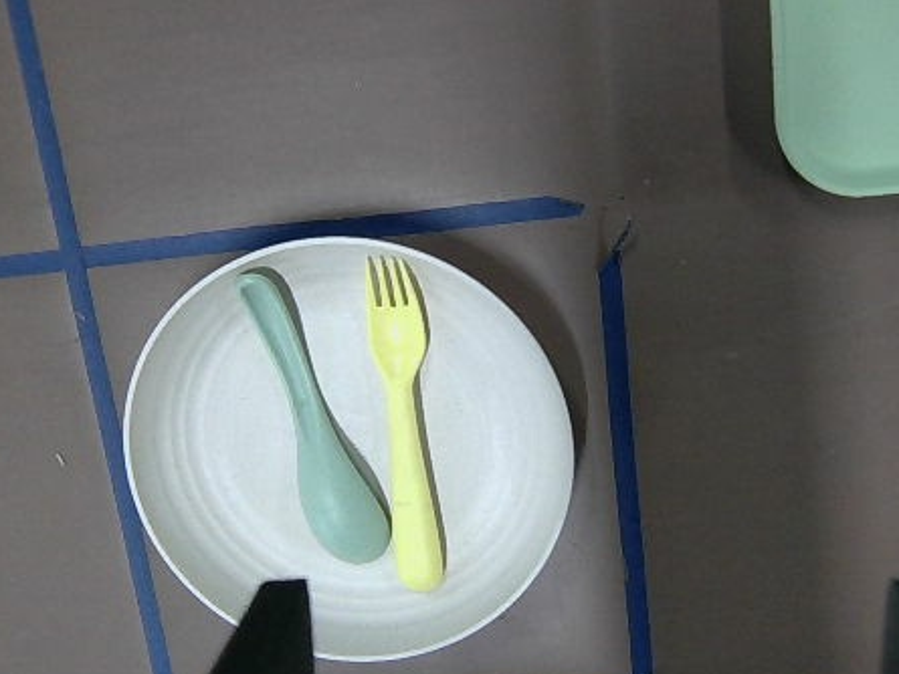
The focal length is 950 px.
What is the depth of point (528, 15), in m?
0.39
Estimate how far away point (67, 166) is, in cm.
42.1
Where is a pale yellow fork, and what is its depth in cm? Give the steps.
Location: (405, 444)
Opposite edges: (390, 257), (429, 589)
Span in pixels = sqrt((429 - 390)**2 + (589 - 257)**2) = 334 px
Actual span ~ 16.0 cm
Depth = focal length * actual span / span in pixels = 950 * 16.0 / 334 = 45.5 cm
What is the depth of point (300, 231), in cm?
42.4
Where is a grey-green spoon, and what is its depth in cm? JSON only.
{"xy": [318, 444], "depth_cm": 43.6}
